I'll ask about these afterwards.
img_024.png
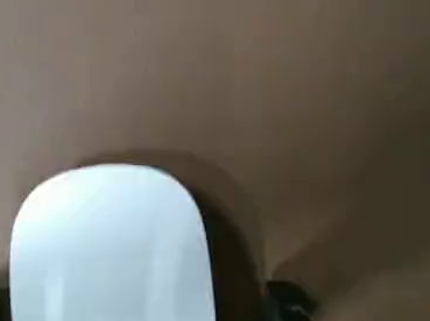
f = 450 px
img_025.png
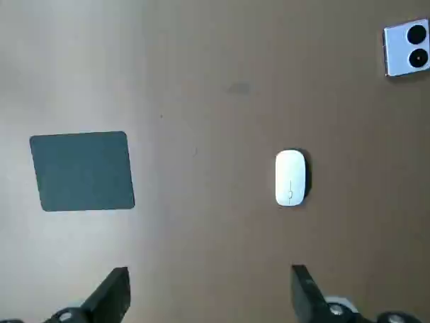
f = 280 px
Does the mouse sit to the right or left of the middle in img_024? left
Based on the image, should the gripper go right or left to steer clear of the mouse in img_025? left
